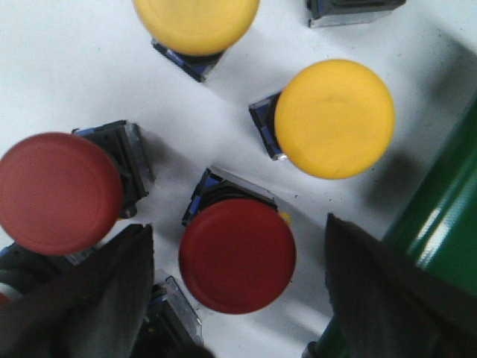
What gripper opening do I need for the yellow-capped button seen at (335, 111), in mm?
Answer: 38 mm
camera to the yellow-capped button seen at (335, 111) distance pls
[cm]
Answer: 11.5 cm
